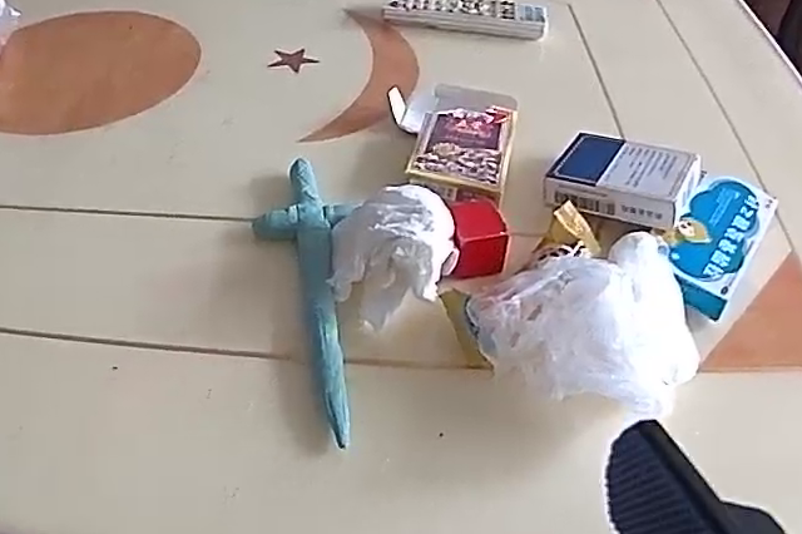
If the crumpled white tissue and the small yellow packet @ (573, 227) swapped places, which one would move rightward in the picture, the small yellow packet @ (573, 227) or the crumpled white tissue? The crumpled white tissue.
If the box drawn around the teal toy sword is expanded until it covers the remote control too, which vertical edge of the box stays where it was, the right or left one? Left.
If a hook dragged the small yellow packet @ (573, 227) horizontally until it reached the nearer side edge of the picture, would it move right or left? Right.
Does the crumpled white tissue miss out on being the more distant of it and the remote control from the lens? Yes.
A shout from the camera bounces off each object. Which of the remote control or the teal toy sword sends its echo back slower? The remote control.
